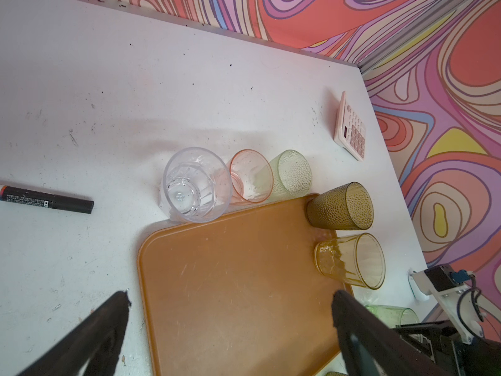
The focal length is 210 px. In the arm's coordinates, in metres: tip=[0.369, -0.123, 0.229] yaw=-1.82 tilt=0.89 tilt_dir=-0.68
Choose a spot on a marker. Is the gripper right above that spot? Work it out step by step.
Marker: at (11, 194)
Where the gripper would land: (151, 276)
Offset right in the picture ≈ -0.150 m
Offset up in the picture ≈ 0.080 m
Picture right, in the arm's axes = (cos(yaw), sin(yaw)) = (cos(-1.82), sin(-1.82)) = (-0.247, -0.969)
Picture up, in the arm's axes = (-sin(yaw), cos(yaw)) = (0.969, -0.247)
Move = offset right · picture right + offset up · picture up = -0.150 · (-0.247, -0.969) + 0.080 · (0.969, -0.247) = (0.115, 0.126) m
Target = tip + move = (0.369, -0.123) + (0.115, 0.126) = (0.484, 0.003) m
Distance to move = √(0.115² + 0.126²) = 0.171 m
Lined up (within 0.02 m)? 0.171 ≥ 0.02, so no
